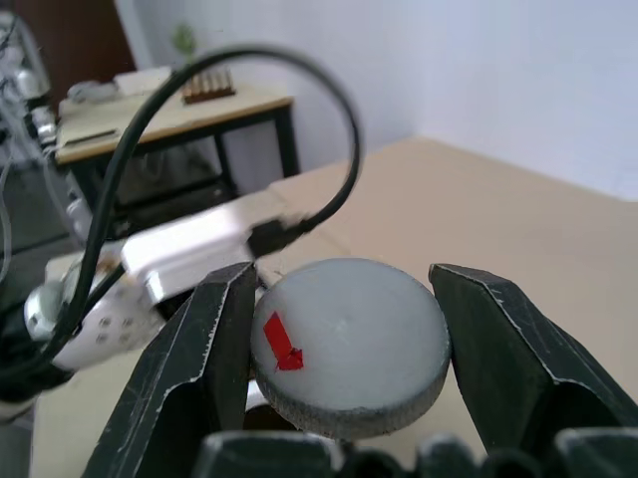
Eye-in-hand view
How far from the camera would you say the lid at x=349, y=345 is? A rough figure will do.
roughly 8 cm
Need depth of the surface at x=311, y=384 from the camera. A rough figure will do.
roughly 8 cm
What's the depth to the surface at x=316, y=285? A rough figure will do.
roughly 10 cm
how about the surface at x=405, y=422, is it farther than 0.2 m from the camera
no
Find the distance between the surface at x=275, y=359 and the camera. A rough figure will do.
roughly 8 cm
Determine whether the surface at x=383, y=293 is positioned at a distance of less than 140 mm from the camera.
yes
